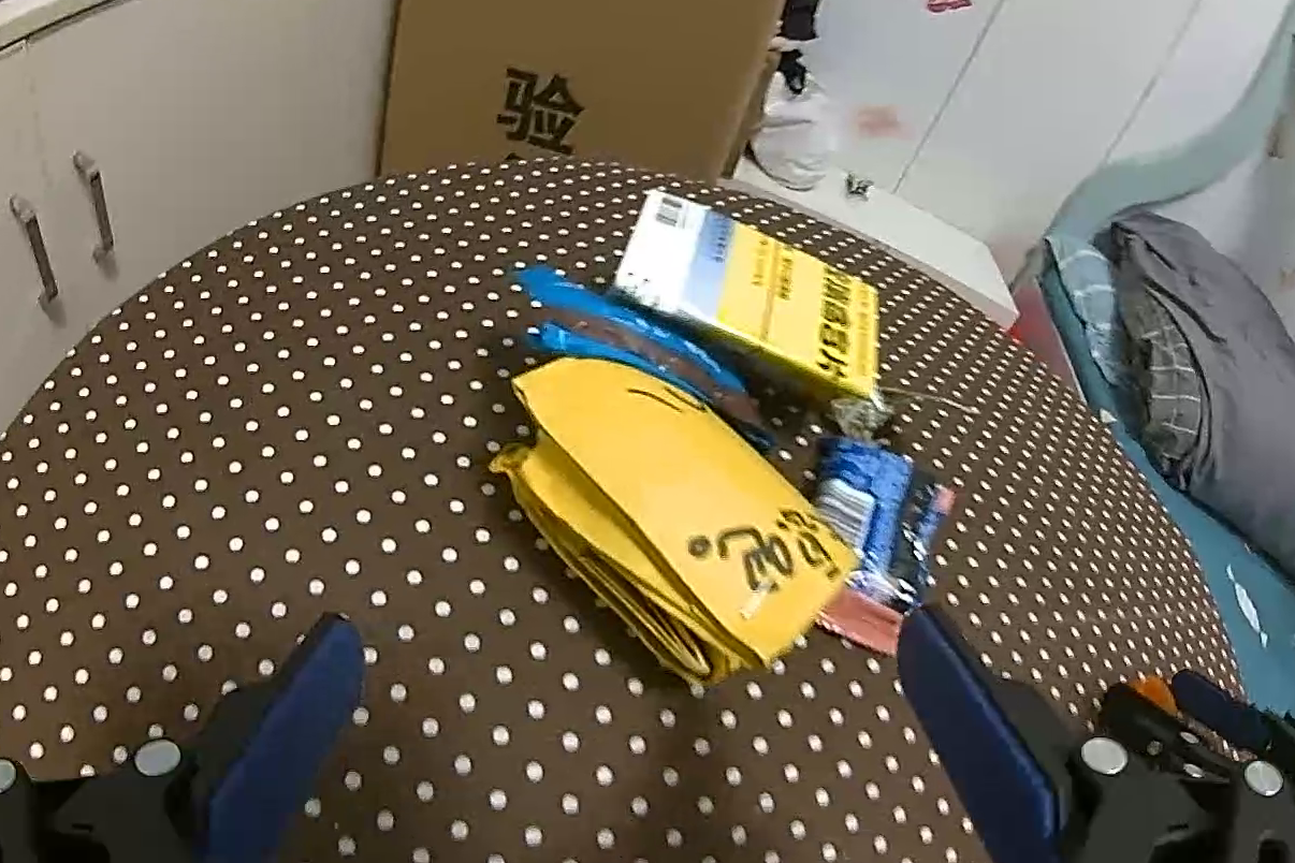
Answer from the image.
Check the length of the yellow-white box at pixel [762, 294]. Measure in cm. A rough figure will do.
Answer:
Roughly 10 cm
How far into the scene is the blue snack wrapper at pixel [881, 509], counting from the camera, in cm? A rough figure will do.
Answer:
Roughly 21 cm
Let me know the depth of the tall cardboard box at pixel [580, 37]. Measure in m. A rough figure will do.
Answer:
Roughly 0.66 m
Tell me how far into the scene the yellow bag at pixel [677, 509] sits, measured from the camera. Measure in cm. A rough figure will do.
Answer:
Roughly 15 cm
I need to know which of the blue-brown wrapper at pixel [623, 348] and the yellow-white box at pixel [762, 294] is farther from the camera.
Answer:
The yellow-white box
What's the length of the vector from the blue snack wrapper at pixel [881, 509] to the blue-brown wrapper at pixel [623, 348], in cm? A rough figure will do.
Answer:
Roughly 10 cm
